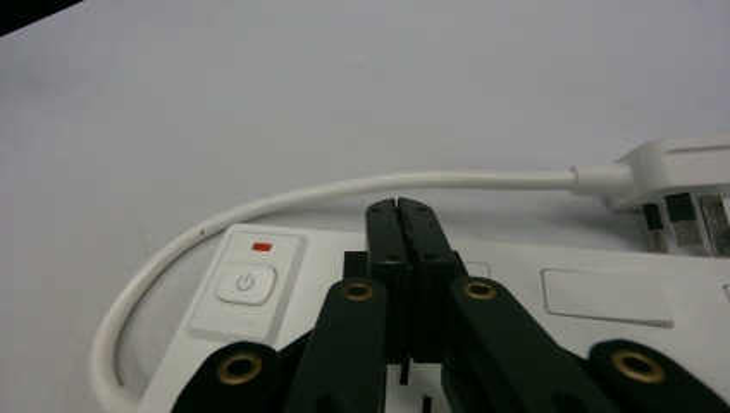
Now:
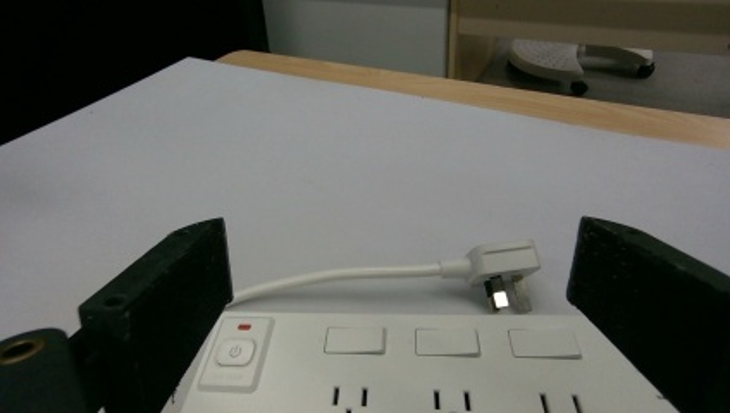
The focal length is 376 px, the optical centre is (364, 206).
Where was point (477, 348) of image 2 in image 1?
[667, 312]
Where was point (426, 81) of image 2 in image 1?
out of view
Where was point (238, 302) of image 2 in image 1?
[257, 215]
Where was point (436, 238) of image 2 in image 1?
[550, 142]
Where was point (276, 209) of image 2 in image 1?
[317, 100]
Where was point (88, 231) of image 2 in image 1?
[88, 123]
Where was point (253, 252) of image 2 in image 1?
[285, 152]
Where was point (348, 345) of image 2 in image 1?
hidden
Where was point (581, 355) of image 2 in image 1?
out of view
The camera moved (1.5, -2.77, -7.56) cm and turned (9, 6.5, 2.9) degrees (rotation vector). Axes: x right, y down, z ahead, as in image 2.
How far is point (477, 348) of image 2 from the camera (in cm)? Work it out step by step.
Match in image 1: (667, 312)
Lens distortion: small
With the camera's turn undone = (667, 312) rotated by (-9, -6.5, -2.9) degrees = (622, 353)
Disparity in x = 622 - 477 = 145 px
Pixels from centre = 622 - 364 = 258 px
Depth = (focal length × move right - pixels from centre × move ahead) / disparity = (376 × 1.5 - 258 × (-7.56)) / 145 = (564 - (-1950.48)) / 145 = 2514.48 / 145 = 17.3 cm
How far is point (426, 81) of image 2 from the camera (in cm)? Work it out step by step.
Match in image 1: out of view, so can't triangulate
Depth by eye ≈ 48.4 cm
